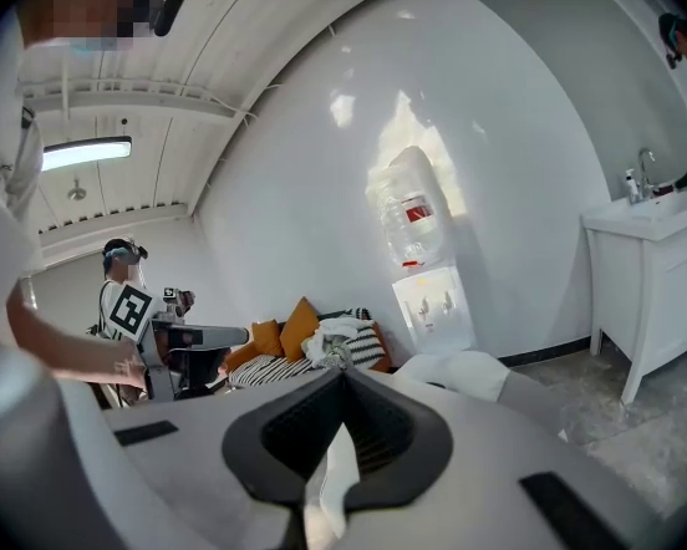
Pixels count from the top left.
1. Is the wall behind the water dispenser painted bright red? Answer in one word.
No
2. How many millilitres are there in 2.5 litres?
There are 2,500 millilitres in 2.5 litres.
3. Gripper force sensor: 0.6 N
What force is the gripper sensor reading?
The gripper force sensor reads 0.6 N.
4. Tell me how far into the scene pixel x=228, y=240 sits, measured from the camera.
2.12 metres.
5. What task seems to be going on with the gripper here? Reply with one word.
Grasping
6. Quick check: how far is the seat at x=478, y=372 from pixel x=274, y=350?
1.75 metres
7. distance camera pixel x=288, y=341
It's 1.59 metres away.
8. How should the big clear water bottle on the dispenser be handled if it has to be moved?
Grip it firmly and keep it steady, since it may be heavy and could spill.
9. What's the distance from my viewpoint to the seat at x=478, y=372?
About 0.56 metres.
